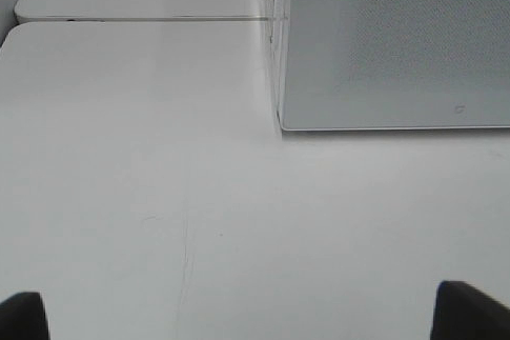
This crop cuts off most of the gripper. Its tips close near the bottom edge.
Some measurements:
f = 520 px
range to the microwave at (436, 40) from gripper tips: 15 in
